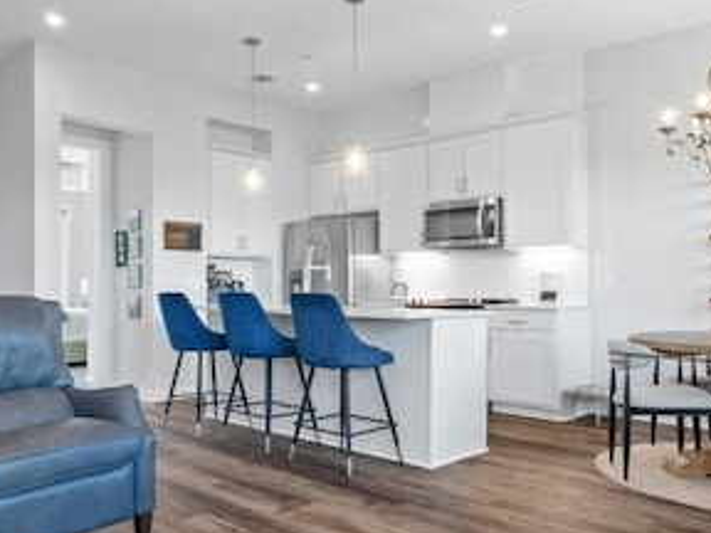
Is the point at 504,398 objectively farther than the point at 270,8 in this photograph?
Yes

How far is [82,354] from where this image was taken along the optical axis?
783 cm

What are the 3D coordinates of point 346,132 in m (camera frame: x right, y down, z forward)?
(-0.14, -1.52, 7.63)

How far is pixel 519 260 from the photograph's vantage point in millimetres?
6200

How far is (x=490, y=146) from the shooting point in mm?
6053

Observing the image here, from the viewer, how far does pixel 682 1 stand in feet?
16.1

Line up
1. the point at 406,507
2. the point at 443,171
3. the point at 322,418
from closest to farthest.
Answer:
the point at 406,507, the point at 322,418, the point at 443,171

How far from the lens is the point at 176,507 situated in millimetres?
3077

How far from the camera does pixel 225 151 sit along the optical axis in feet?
22.0

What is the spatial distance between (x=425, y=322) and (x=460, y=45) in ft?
9.31

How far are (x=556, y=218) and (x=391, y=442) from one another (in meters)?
2.60

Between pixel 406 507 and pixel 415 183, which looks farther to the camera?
pixel 415 183

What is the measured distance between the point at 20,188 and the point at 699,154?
17.5 feet

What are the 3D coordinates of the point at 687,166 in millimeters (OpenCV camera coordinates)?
(2496, -756, 5389)

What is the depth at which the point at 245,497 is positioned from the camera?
10.7 feet

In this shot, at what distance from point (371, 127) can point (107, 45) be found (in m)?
3.03

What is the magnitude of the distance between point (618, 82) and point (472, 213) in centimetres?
155

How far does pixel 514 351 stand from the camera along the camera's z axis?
5.62m

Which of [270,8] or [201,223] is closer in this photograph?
[270,8]

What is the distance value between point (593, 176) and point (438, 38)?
68.8 inches

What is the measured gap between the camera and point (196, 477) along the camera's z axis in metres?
3.55

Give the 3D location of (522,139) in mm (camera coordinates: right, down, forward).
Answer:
(1379, -1074, 5861)

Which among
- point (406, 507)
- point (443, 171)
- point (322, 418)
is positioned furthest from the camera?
point (443, 171)
